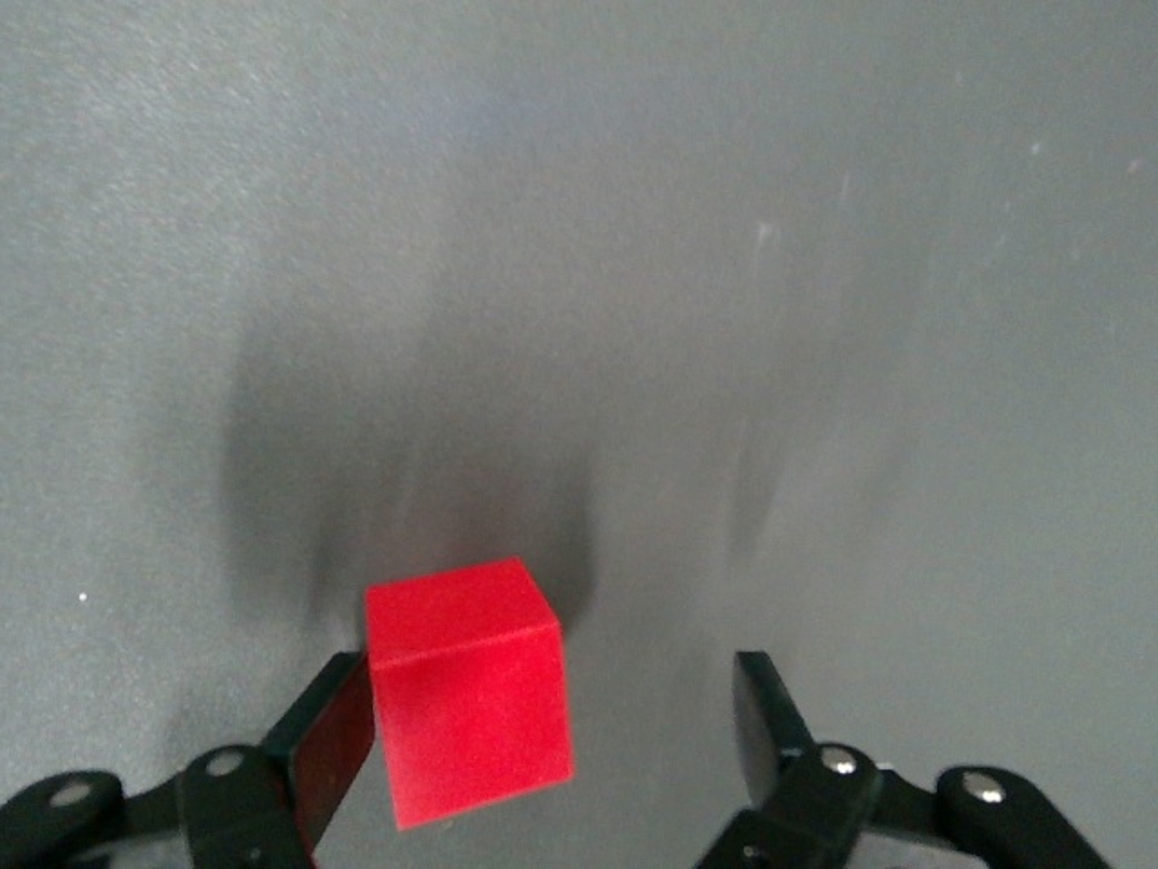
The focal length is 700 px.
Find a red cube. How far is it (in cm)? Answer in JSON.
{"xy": [464, 641], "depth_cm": 12.0}
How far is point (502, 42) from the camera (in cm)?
13.8
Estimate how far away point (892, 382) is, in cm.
18.2
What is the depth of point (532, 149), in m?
0.14
